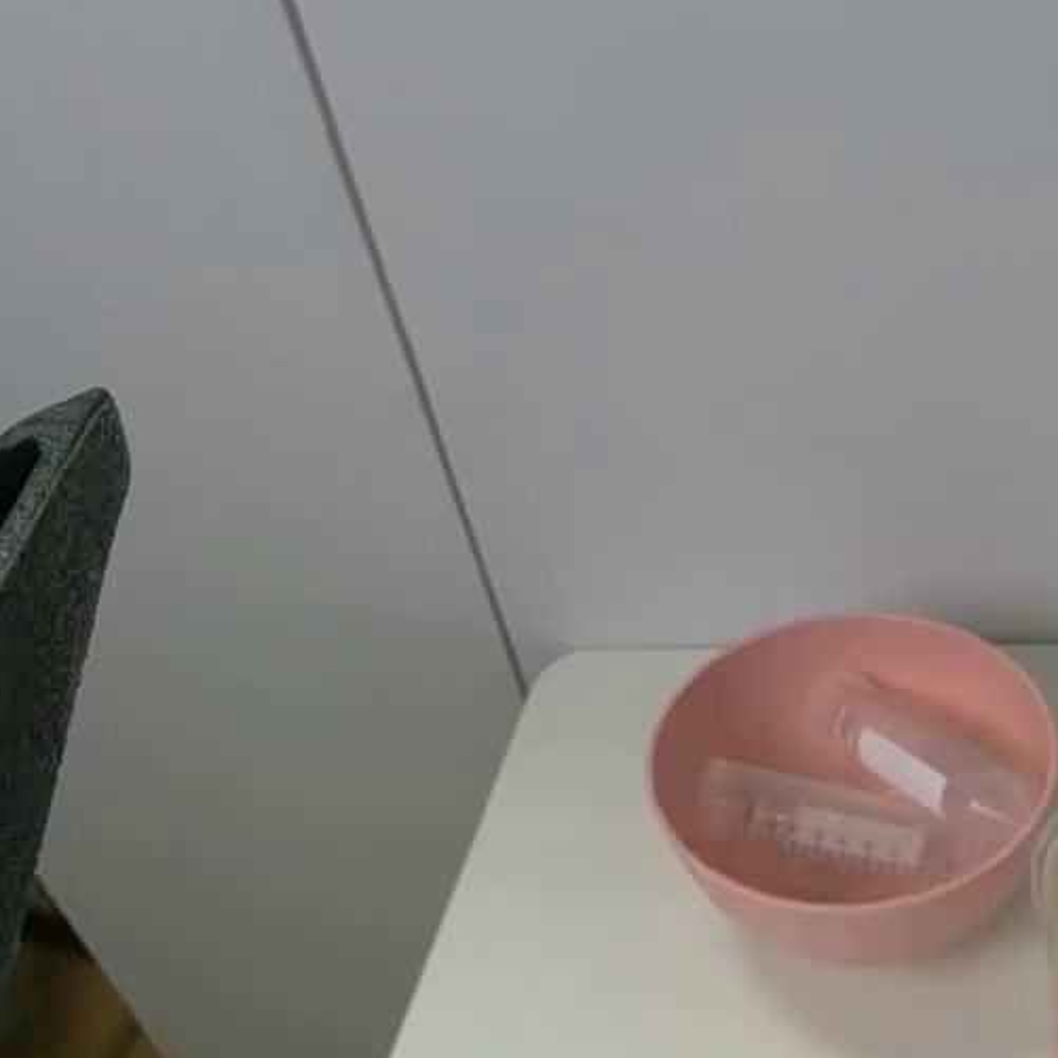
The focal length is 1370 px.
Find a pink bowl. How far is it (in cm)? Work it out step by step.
Location: (738, 714)
Opposite edges: (651, 789), (1052, 789)
Span in pixels = 1052 - 651 = 401 px
Actual span ≈ 15.0 cm
Depth = focal length × actual span / span in pixels = 1370 × 15.0 / 401 = 51.2 cm
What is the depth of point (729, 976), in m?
0.53
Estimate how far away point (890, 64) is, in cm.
48.8
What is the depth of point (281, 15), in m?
0.53
